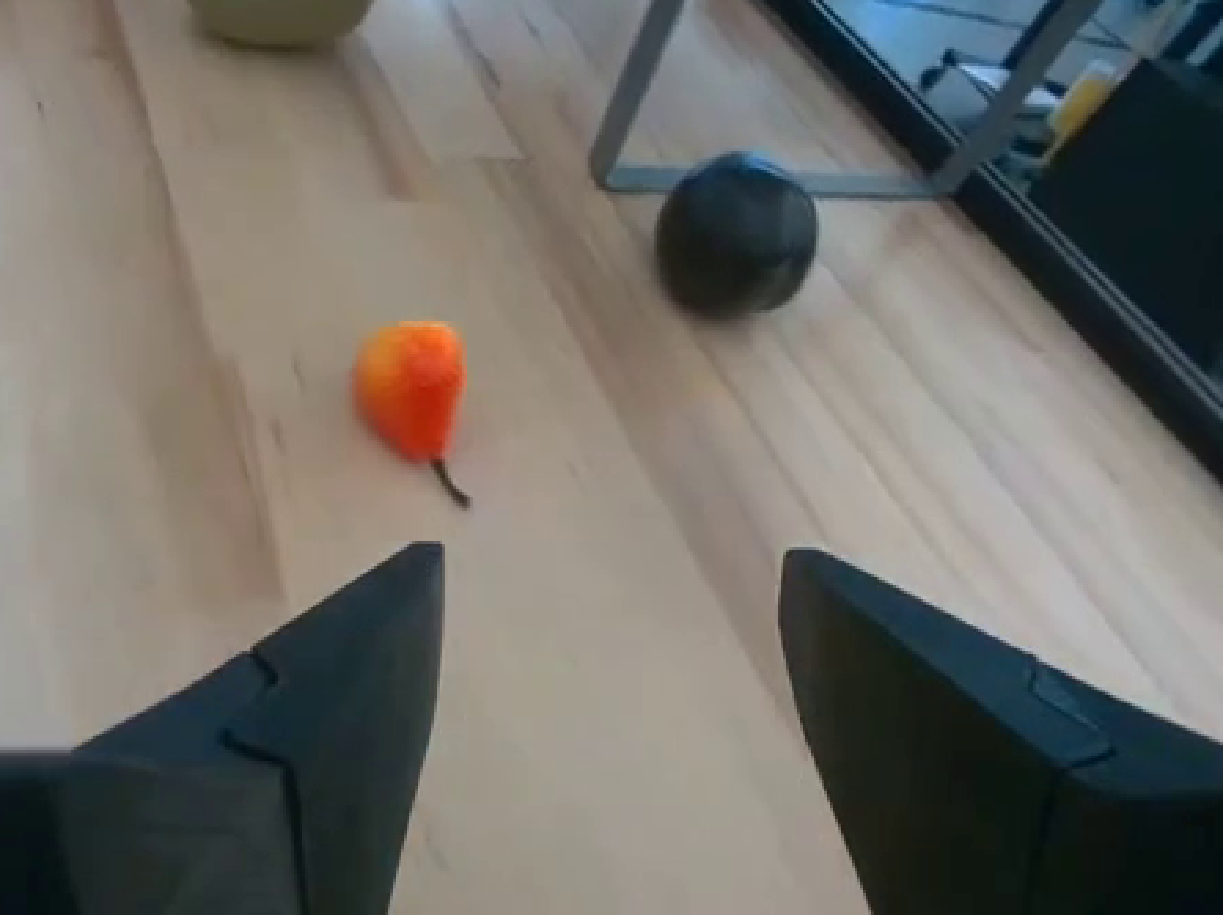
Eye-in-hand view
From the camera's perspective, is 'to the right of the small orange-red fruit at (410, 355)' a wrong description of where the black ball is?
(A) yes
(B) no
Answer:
(B) no
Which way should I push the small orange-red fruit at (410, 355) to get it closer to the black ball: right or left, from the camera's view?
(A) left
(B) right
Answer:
(B) right
